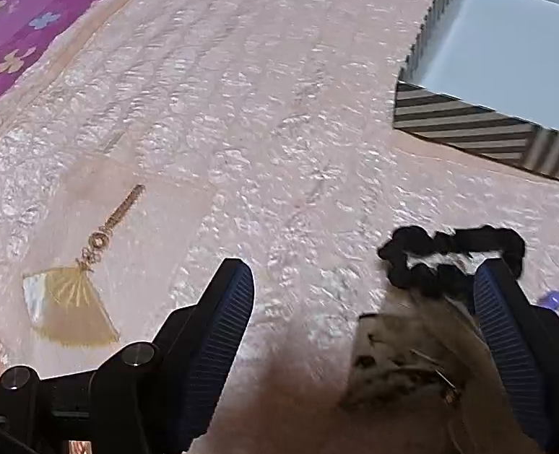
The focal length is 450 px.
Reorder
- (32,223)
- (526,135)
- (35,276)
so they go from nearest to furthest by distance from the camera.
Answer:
(526,135), (35,276), (32,223)

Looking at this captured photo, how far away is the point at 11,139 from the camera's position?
287mm

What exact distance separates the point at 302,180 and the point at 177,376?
17.6 cm

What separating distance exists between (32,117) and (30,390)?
286mm

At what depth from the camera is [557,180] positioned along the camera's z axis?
8.59 inches

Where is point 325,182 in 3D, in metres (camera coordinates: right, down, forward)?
(0.025, -0.024, 0.241)

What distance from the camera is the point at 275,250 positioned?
0.22 m

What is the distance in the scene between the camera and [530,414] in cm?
6.7

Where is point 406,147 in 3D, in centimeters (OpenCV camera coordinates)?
(7.4, -4.6, 24.6)

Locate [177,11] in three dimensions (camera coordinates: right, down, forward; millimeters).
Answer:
(-100, -188, 361)

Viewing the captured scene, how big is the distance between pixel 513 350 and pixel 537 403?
16mm

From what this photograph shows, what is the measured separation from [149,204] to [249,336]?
98mm

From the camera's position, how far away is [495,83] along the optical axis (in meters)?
0.26

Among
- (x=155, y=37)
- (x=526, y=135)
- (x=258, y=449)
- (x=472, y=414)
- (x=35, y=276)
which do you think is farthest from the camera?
(x=155, y=37)

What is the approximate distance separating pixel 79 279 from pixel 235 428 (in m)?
0.11

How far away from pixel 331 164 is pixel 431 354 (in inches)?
4.79

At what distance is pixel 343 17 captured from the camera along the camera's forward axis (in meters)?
0.33

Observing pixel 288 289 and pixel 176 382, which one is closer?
pixel 176 382

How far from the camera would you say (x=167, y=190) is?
0.25 meters

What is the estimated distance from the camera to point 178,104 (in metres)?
0.29

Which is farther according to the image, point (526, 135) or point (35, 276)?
point (35, 276)

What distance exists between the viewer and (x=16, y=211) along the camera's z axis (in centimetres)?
25.4

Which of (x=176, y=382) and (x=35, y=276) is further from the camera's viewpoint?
(x=35, y=276)
